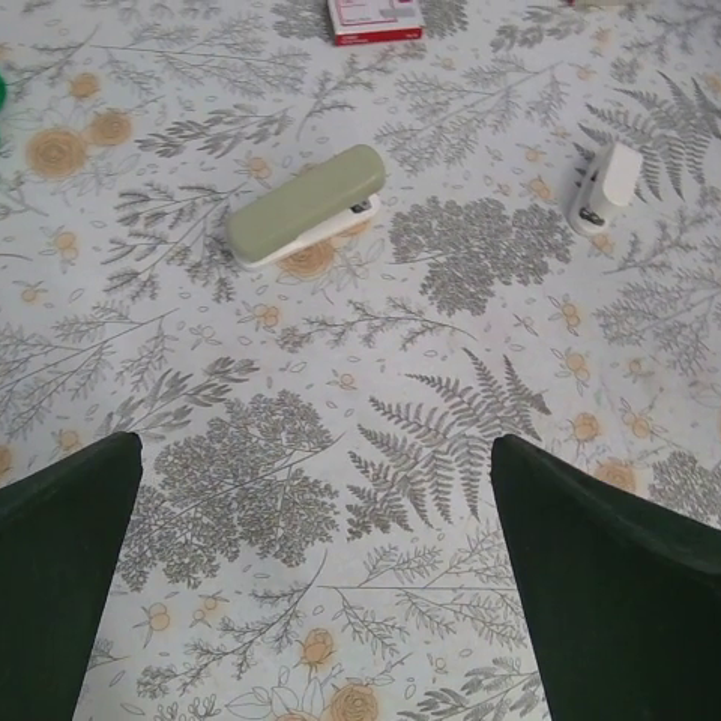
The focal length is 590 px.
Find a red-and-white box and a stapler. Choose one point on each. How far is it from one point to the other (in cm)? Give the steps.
Red-and-white box: pixel (361, 21), depth ~ 42.7 cm
Stapler: pixel (328, 199), depth ~ 35.2 cm
Offset in the image plane ~ 15.6 cm
Depth offset = 42.7 - 35.2 = 7.5 cm
Straight-line distance = sqrt(offset in the image plane**2 + depth offset**2) = sqrt(15.6**2 + 7.5**2) = 17.3 cm
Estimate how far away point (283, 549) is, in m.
0.35
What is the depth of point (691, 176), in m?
0.44
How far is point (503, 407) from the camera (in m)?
0.38
